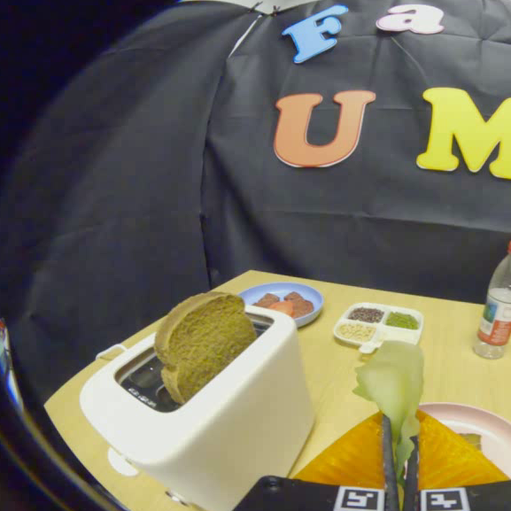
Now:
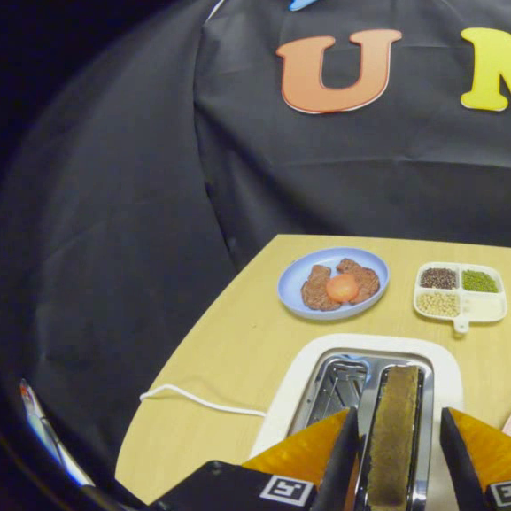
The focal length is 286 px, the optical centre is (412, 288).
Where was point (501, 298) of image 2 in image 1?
[416, 334]
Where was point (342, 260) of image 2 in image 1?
[290, 293]
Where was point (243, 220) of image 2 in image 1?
[226, 254]
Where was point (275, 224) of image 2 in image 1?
[251, 261]
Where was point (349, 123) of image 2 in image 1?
[322, 178]
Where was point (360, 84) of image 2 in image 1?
[335, 143]
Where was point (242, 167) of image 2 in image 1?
[232, 206]
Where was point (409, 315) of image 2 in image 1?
[327, 338]
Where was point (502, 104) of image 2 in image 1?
[453, 164]
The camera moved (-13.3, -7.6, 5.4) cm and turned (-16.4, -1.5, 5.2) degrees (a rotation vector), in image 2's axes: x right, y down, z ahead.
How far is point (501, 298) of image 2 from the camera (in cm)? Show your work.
Same point in image 1: (416, 334)
Lens distortion: too large to triangulate
Depth by eye ~ 47.5 cm
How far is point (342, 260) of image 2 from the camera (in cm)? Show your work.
Same point in image 1: (290, 293)
Lens distortion: too large to triangulate
Depth by eye ~ 53.2 cm
